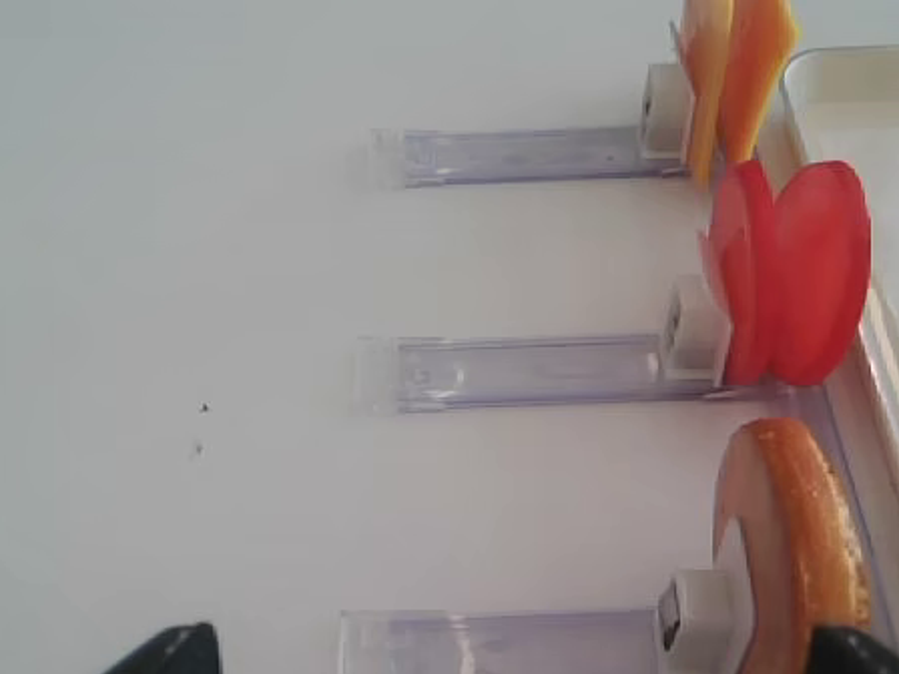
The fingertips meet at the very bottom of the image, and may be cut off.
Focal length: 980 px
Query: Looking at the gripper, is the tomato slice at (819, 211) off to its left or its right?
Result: right
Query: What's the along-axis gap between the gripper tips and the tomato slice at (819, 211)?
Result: about 9.8 inches
